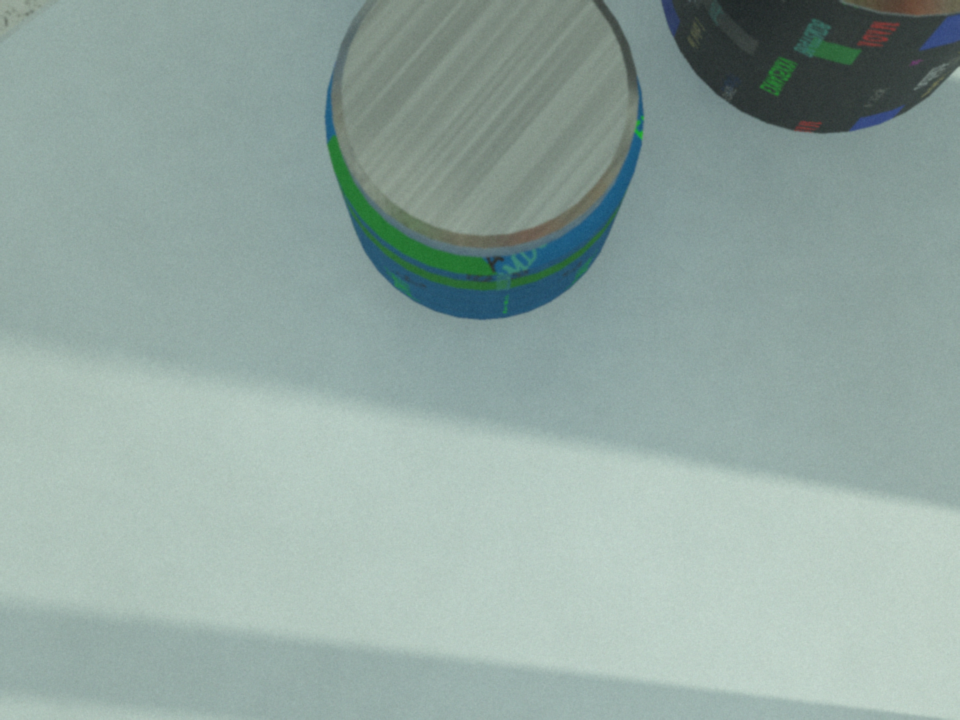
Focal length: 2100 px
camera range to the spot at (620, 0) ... 48 centimetres.
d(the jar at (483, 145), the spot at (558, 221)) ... 2 centimetres.
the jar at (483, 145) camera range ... 38 centimetres.
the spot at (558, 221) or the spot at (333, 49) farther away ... The spot at (333, 49).
